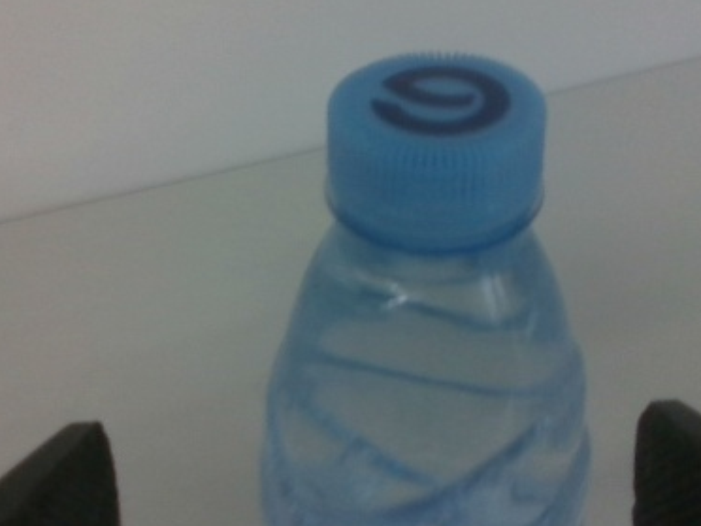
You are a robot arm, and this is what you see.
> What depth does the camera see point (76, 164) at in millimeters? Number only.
379
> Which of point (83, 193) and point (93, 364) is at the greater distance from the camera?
point (83, 193)
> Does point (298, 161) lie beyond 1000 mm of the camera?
Nope
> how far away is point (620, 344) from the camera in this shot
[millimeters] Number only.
319
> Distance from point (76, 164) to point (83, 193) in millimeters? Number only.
16
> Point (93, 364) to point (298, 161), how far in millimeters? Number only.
159
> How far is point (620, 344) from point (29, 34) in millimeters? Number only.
259
